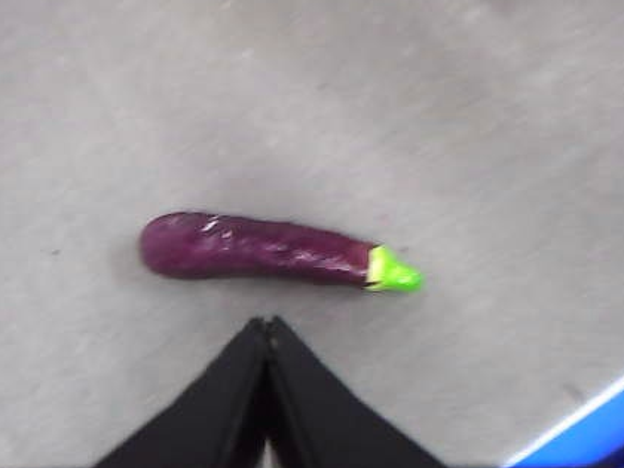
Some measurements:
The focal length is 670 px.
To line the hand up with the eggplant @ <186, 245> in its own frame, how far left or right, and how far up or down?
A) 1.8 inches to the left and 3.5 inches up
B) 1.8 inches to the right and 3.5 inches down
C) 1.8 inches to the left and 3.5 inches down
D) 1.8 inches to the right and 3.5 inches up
C)
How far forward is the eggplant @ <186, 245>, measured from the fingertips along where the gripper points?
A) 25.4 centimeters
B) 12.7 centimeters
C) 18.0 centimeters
A)
